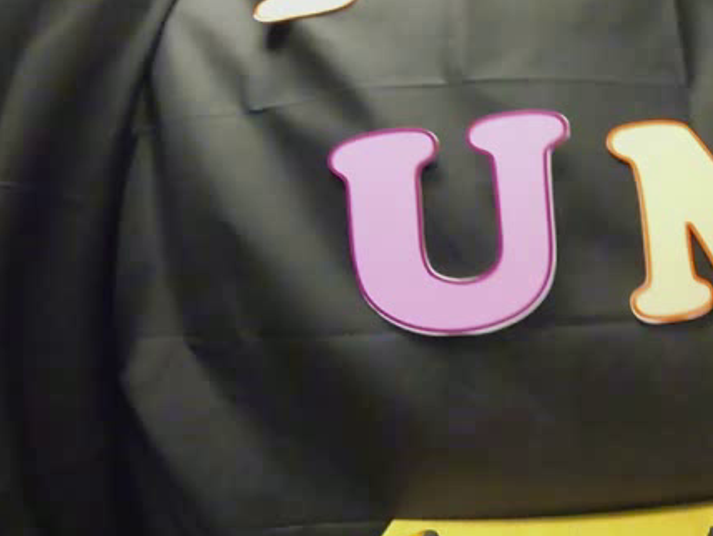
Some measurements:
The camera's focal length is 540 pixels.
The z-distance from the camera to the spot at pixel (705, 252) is 0.575 metres.
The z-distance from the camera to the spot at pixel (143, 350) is 0.892 metres.
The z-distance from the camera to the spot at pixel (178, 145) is 0.865 metres.
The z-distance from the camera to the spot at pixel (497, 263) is 0.667 metres.
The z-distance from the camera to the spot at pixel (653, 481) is 0.611 metres.
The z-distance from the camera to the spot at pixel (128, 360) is 0.905 metres.
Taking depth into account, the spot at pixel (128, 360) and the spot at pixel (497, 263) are 0.682 metres apart.
